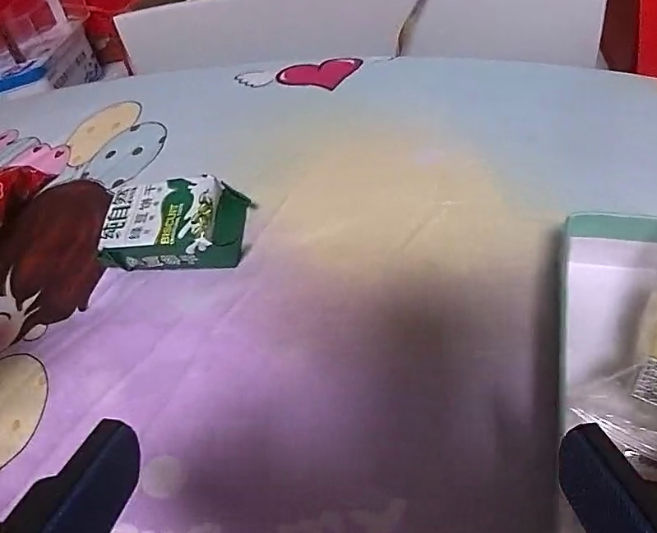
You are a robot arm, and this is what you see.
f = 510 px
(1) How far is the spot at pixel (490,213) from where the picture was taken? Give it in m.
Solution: 0.232 m.
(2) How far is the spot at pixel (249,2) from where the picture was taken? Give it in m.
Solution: 0.357 m.
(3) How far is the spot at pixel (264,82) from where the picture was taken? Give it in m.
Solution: 0.330 m.
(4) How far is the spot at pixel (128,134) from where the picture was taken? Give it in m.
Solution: 0.321 m.
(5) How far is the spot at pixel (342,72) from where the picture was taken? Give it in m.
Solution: 0.324 m.
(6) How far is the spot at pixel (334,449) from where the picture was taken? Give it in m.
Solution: 0.176 m.
